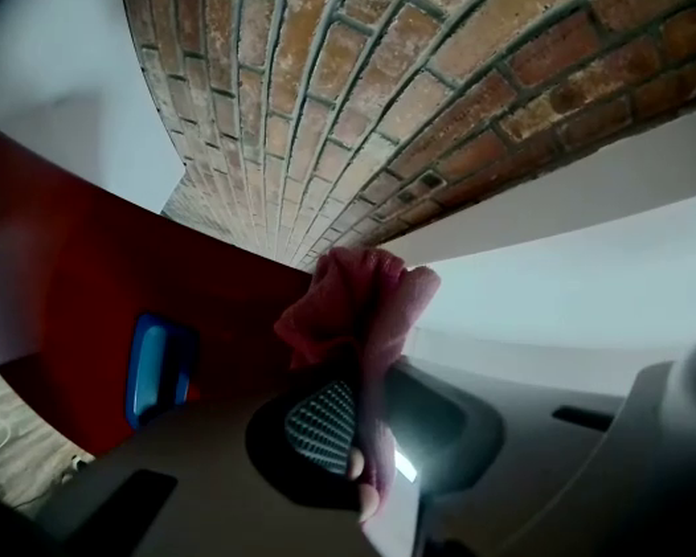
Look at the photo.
- For this image, is the cloth at pixel [353, 303] less than 4 centimetres away from the camera? Reply YES or NO.
= NO.
- What distance separates the spot at pixel [357, 113] from the camera in centimetres? Leave out the unit.
= 23.4
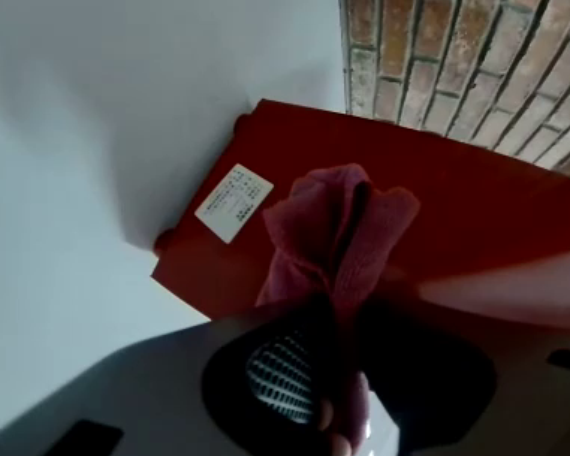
- For this image, is the small white label at pixel [234, 199] less than 7 centimetres away from the camera? Reply YES or NO.
= NO.
- What distance separates the spot at pixel [168, 59] from the camera in centimetres? Leave out the unit.
= 12.4
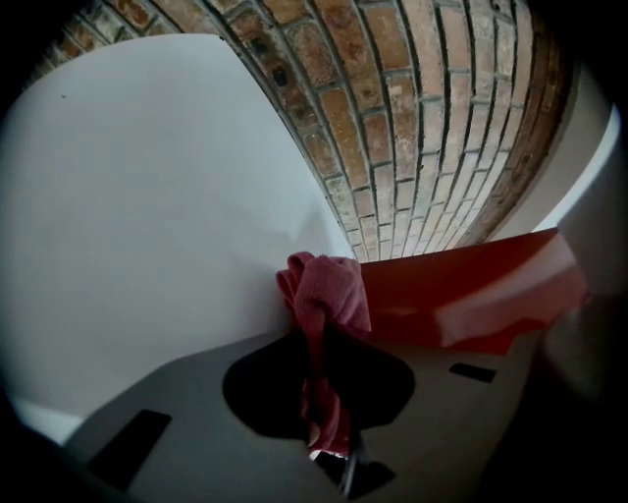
- For this image, is the cloth at pixel [324, 296] less than 20 centimetres away from the camera? Reply YES or NO.
= YES.
- What distance separates the spot at pixel [347, 157] from the camera in centimetres? Leave out the unit.
= 28.1
